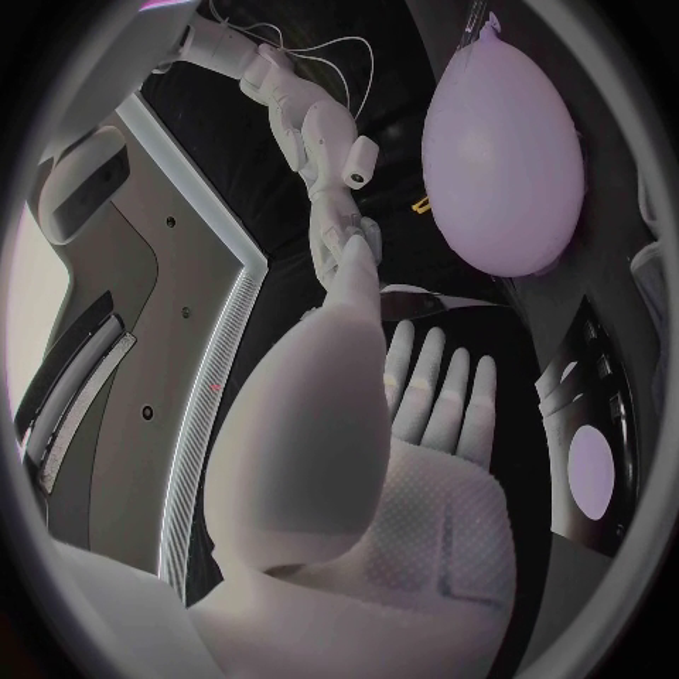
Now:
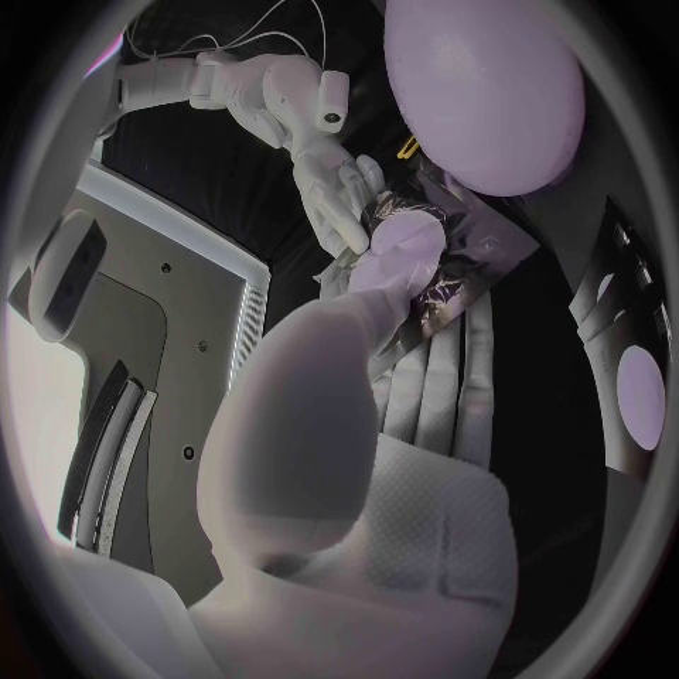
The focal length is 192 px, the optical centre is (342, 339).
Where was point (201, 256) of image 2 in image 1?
[207, 225]
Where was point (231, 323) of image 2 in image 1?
[219, 300]
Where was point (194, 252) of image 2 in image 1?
[201, 218]
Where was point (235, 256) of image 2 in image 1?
[239, 239]
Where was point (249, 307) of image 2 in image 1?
[240, 292]
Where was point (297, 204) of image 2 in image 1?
[306, 215]
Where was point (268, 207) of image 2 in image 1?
[282, 205]
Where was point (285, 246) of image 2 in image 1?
[288, 248]
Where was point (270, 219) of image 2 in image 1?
[281, 218]
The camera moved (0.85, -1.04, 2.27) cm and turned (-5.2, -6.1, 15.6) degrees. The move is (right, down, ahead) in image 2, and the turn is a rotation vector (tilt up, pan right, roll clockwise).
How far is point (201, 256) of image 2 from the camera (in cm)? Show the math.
In image 1: (207, 225)
Lens distortion: too large to triangulate
Estimated depth ≈ 121.7 cm
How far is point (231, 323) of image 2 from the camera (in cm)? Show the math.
In image 1: (219, 300)
Lens distortion: too large to triangulate
Estimated depth ≈ 134.5 cm
